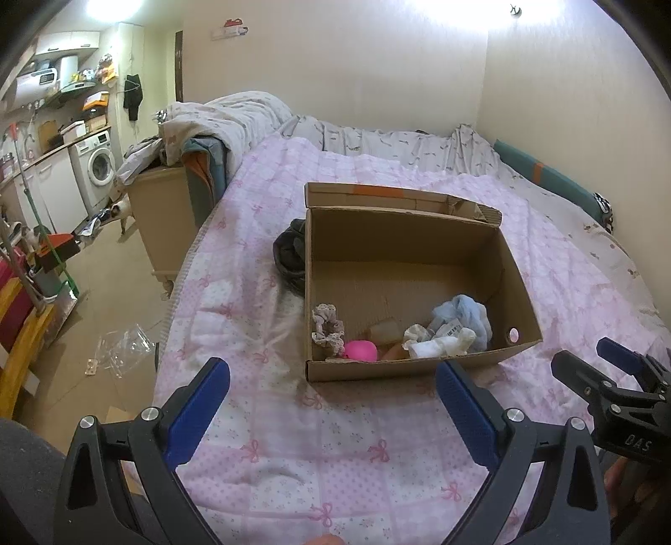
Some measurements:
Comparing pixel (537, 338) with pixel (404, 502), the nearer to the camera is pixel (404, 502).
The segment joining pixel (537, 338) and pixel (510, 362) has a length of 8.3 cm.
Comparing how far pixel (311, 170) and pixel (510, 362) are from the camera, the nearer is pixel (510, 362).
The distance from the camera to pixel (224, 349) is 29.3 cm.
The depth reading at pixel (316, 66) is 119.1 cm.
